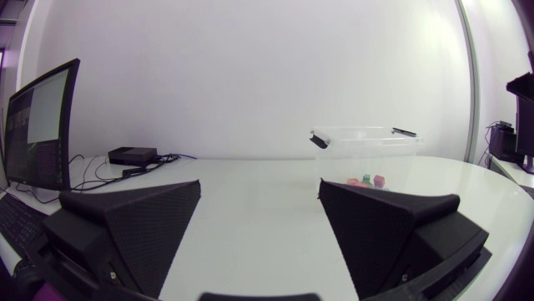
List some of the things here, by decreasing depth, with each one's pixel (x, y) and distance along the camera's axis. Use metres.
1. red block: [379, 181]; 0.378 m
2. clear plastic bin: [375, 157]; 0.368 m

